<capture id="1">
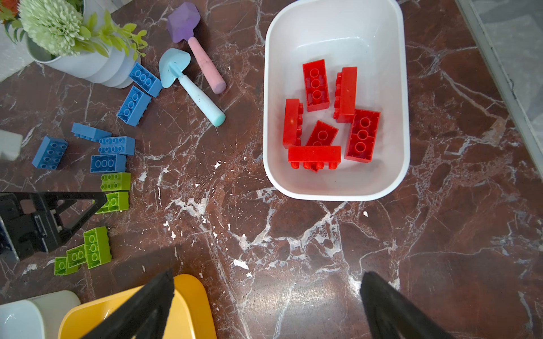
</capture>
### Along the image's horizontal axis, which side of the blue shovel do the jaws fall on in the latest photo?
right

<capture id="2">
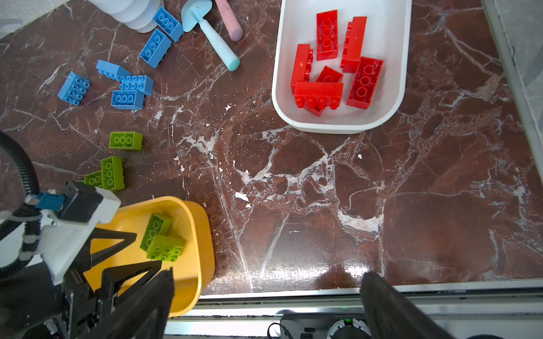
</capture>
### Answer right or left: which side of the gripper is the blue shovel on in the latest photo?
left

